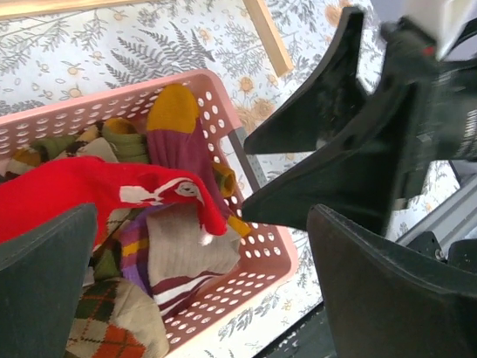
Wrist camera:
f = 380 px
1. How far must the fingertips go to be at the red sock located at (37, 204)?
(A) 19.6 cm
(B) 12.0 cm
B
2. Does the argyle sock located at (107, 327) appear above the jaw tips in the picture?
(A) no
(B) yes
A
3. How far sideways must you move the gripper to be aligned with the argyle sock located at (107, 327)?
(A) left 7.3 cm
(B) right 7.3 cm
A
